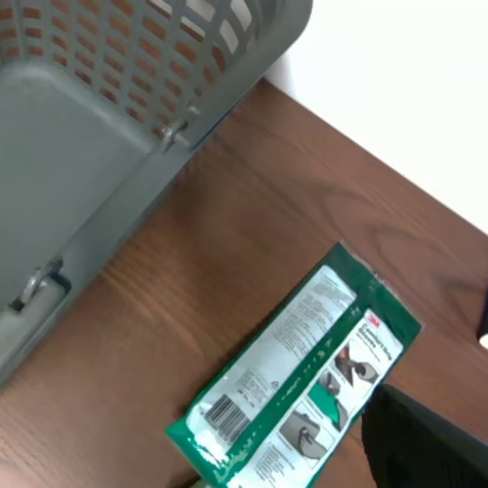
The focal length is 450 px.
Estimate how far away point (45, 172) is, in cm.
49.0
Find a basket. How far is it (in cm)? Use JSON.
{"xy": [29, 110], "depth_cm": 50.9}
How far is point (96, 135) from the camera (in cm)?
51.5
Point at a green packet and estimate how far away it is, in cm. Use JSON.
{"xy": [262, 427], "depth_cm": 42.5}
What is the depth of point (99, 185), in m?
0.497
